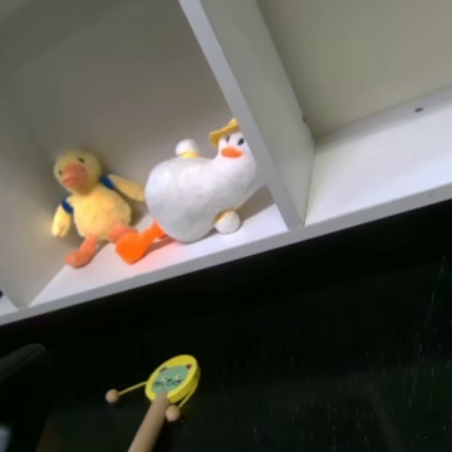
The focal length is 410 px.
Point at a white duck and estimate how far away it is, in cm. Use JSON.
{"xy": [199, 187], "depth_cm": 34.7}
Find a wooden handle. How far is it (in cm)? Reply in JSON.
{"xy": [148, 431], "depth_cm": 31.3}
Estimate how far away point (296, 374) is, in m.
0.313
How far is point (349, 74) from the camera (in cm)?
44.1
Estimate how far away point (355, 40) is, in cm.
42.1
